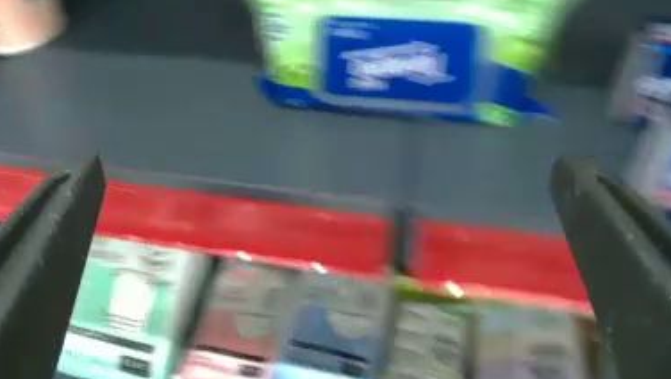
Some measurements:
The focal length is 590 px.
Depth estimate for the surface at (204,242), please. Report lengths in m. About 0.357 m from the camera.
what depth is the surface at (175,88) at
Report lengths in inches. The camera is 16.7 in from the surface at (175,88).
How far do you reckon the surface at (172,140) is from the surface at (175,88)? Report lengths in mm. Looks like 64 mm.
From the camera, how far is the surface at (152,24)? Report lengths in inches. I'd say 19.6 in.
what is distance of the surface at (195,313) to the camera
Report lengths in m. Approximately 0.718 m.
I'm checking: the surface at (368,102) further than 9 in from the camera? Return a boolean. true
